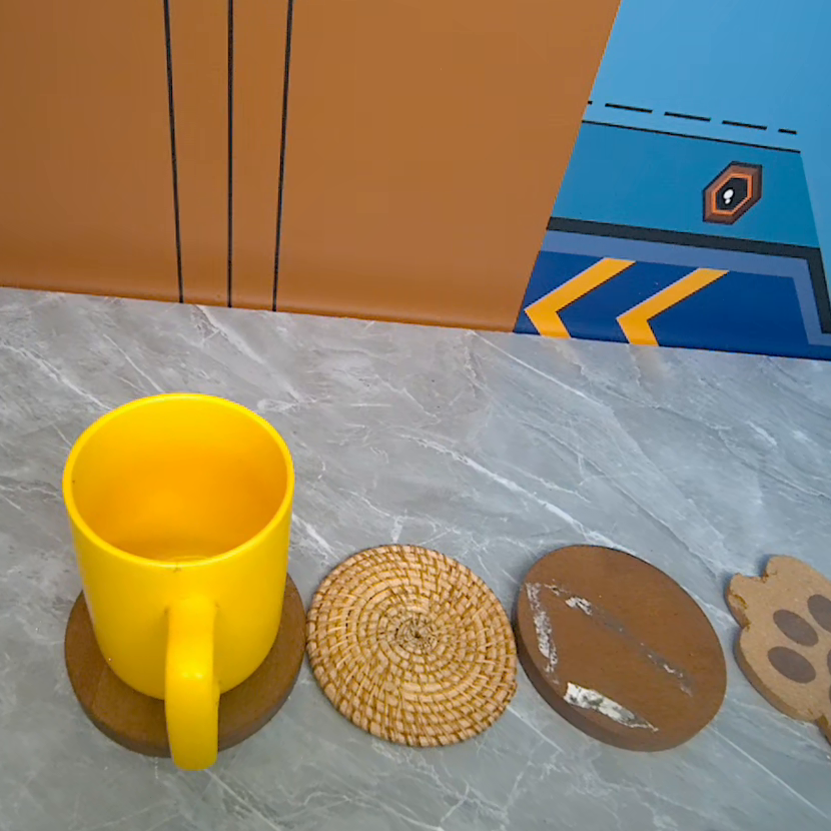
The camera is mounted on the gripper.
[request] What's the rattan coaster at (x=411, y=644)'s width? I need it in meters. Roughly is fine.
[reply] 0.10 m
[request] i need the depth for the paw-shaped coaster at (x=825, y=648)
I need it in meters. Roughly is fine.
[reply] 0.37 m
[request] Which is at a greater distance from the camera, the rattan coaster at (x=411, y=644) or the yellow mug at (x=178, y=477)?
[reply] The rattan coaster
